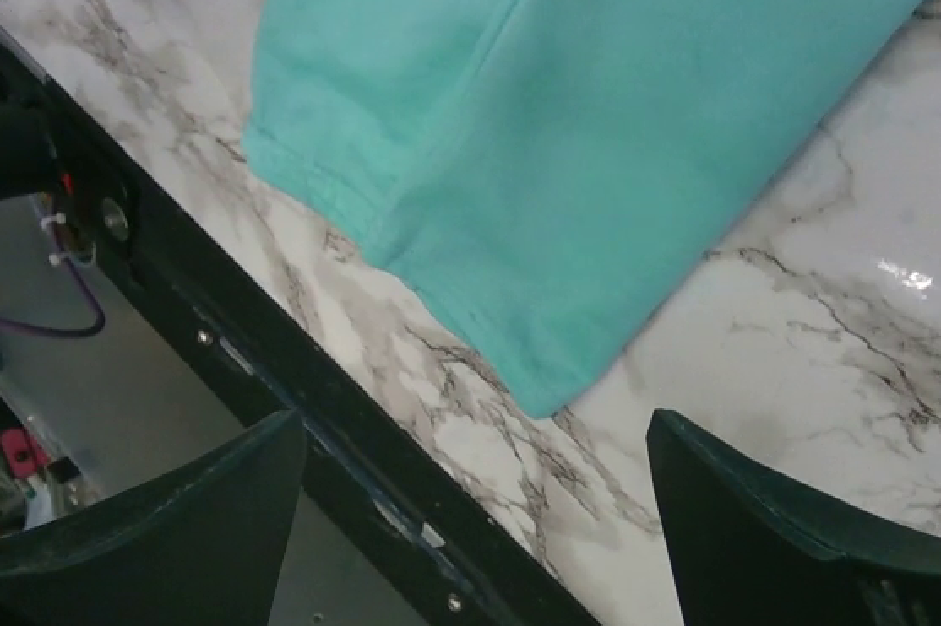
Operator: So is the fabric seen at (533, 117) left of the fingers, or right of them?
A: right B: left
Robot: A: right
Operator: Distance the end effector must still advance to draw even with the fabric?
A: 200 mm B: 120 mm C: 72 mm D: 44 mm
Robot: B: 120 mm
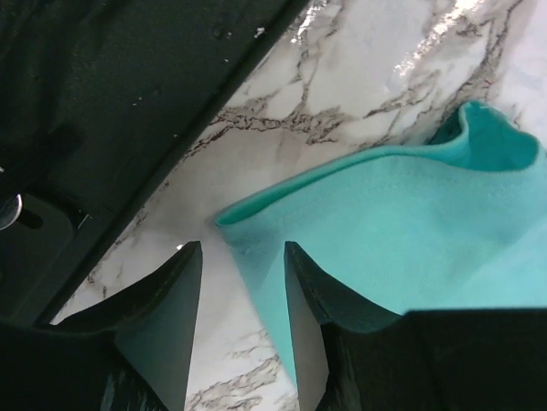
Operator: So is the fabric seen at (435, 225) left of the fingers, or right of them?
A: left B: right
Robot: B: right
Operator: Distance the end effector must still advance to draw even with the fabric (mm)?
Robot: 18 mm
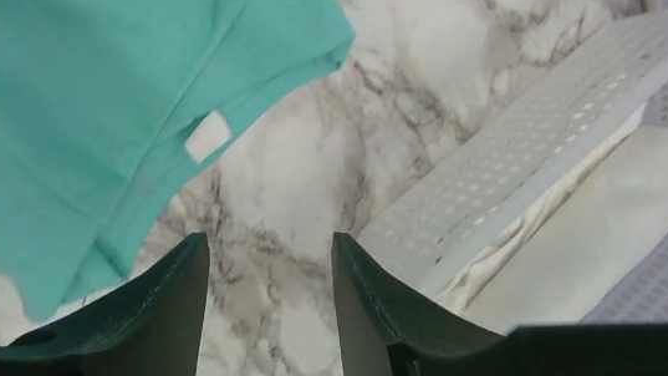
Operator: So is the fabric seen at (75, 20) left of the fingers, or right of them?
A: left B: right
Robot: A: left
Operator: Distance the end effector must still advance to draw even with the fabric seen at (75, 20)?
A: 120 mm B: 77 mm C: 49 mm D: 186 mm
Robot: A: 120 mm
